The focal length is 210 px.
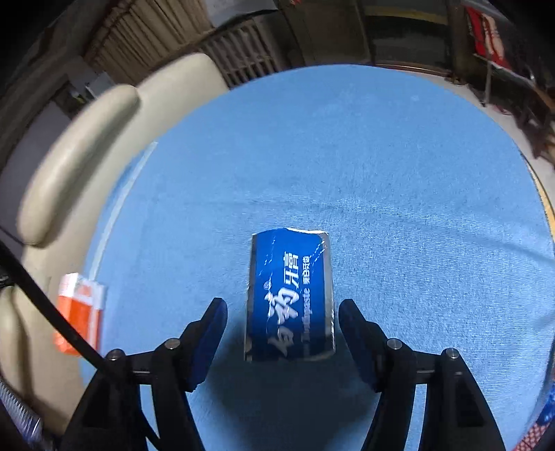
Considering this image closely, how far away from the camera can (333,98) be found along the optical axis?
277 millimetres

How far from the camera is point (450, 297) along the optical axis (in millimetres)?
118

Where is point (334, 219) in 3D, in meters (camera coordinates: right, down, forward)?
(0.047, -0.021, 0.181)

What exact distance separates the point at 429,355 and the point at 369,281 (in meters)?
0.084

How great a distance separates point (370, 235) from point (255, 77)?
201.2cm

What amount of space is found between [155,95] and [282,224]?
0.621 meters

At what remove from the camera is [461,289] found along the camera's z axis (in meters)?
0.116

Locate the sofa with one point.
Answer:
[87,156]

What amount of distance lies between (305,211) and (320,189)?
0.094 ft

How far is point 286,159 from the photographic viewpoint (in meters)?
0.238

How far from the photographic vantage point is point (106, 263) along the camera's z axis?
297 mm

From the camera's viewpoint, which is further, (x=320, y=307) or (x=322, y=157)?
(x=322, y=157)

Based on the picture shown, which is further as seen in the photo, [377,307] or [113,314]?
[113,314]

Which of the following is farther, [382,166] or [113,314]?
[113,314]

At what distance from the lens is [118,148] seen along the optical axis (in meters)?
0.412

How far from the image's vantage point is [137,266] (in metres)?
0.253

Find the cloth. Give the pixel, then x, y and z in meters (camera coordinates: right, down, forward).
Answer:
[382,156], at (0.108, -0.093, 0.195)

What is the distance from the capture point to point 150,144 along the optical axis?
0.483 meters

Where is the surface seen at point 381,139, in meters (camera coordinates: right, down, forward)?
(0.116, -0.121, 0.206)
